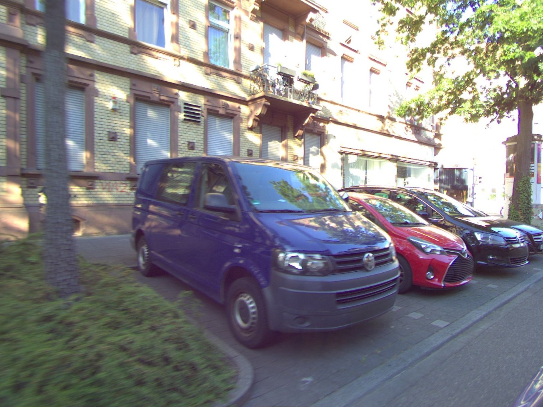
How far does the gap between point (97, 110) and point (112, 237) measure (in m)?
3.27

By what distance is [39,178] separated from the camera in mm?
8293

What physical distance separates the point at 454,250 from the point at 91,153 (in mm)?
8706

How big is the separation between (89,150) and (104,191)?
1.10 metres

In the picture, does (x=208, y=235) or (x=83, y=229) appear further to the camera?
(x=83, y=229)

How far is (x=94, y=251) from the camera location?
6.78m

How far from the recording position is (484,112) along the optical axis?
13.7 m

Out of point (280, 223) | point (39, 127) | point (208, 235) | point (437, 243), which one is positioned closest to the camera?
point (280, 223)

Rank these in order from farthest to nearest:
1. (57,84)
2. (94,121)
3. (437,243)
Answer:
(94,121)
(437,243)
(57,84)

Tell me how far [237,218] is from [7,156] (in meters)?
7.15

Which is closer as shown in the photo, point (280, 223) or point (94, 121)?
point (280, 223)

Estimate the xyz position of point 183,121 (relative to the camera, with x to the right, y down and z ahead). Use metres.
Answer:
(-2.75, -2.48, 10.63)

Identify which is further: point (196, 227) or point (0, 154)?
point (0, 154)

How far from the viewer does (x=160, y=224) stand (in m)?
4.89

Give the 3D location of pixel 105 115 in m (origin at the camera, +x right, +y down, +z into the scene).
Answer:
(-4.48, -2.29, 9.21)

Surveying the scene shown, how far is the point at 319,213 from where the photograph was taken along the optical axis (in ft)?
11.6

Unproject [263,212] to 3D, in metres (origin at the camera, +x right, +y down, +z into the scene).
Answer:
(-0.07, 0.08, 3.30)

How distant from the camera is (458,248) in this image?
5117 millimetres

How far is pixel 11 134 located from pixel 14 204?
60.1 inches

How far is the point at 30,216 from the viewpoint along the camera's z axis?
811cm

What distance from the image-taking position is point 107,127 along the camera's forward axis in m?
9.24

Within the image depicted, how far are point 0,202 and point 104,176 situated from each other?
227 cm

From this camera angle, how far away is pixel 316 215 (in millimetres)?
3454
